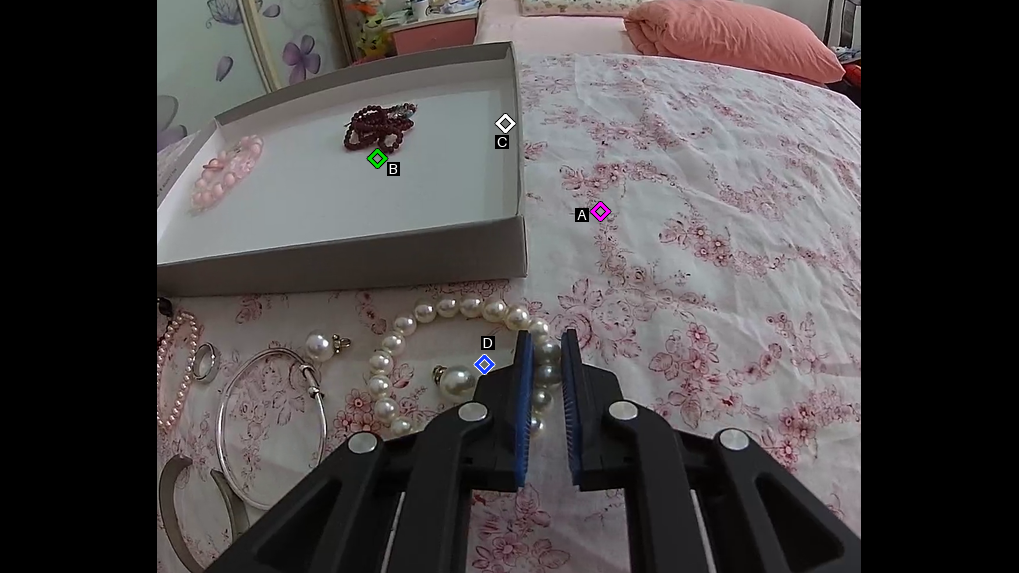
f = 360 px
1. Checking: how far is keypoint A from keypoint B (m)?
0.144 m
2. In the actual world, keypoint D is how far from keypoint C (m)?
0.158 m
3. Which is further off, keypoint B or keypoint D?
keypoint B
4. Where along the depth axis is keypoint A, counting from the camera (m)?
0.169 m
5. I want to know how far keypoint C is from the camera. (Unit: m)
0.216 m
